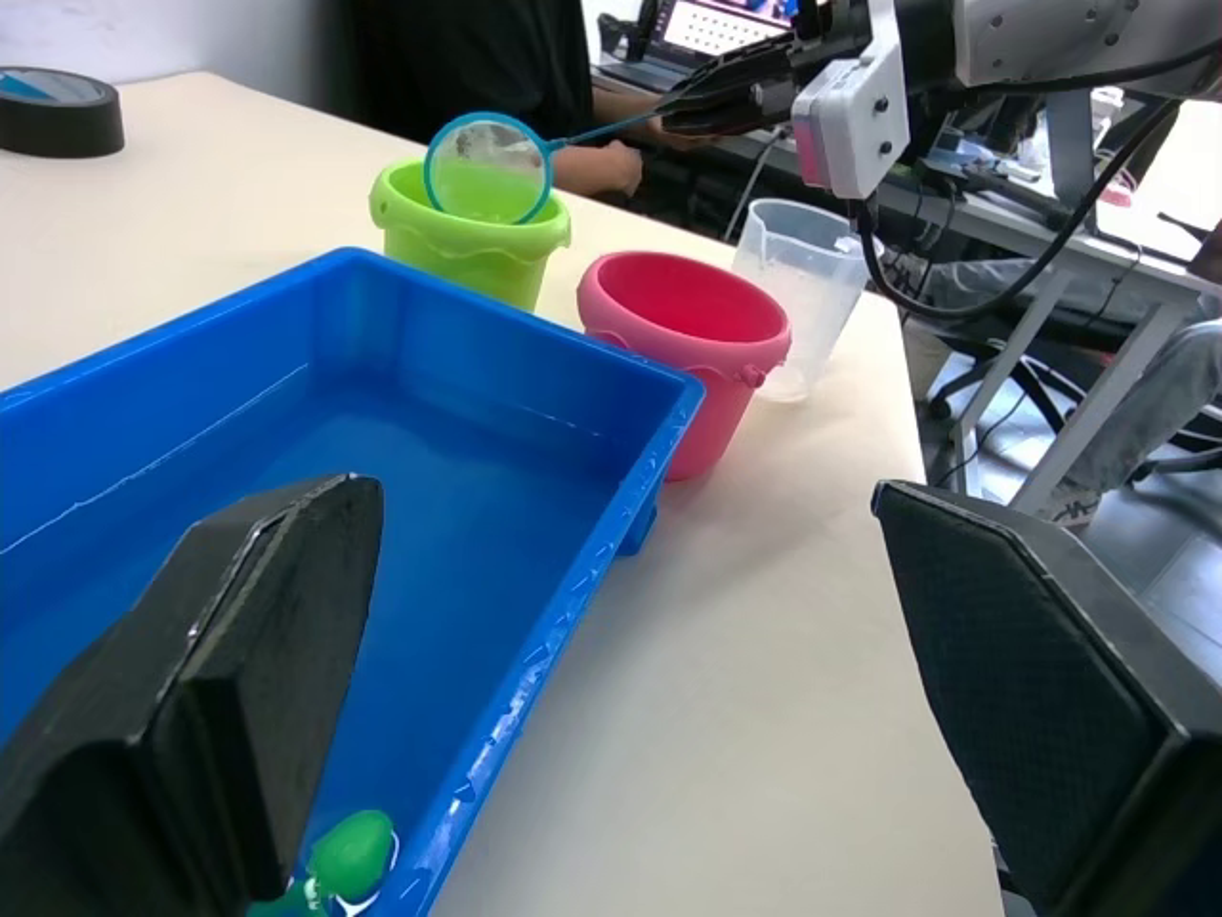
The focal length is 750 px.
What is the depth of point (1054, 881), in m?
0.06
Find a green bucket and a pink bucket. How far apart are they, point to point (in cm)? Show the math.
Green bucket: pixel (499, 258), depth ≈ 37.3 cm
Pink bucket: pixel (676, 310), depth ≈ 39.6 cm
Offset in the image plane ≈ 9.3 cm
Depth offset = 39.6 − 37.3 = 2.3 cm
Straight-line distance = √(offset in the image plane² + depth offset²) = √(9.3² + 2.3²) = 9.6 cm
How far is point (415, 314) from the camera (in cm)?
34.0
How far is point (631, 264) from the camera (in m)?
0.38
